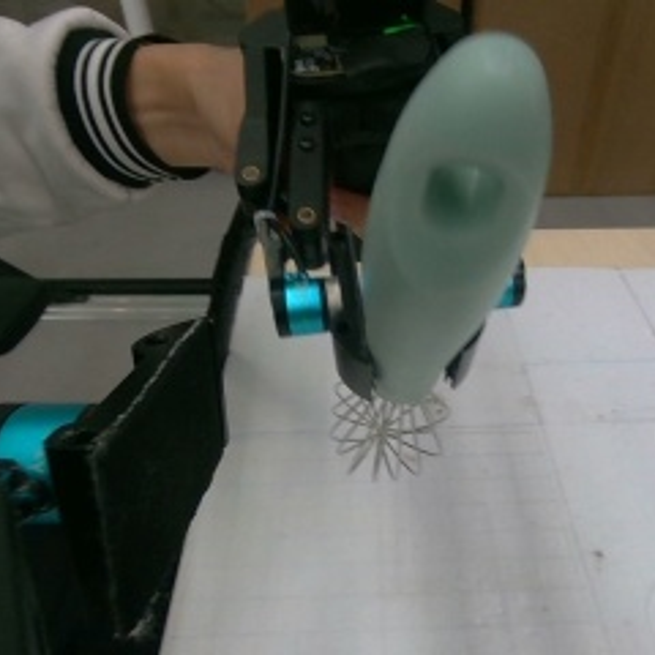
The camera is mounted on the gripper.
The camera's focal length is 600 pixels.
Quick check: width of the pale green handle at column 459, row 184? 26 millimetres wide.
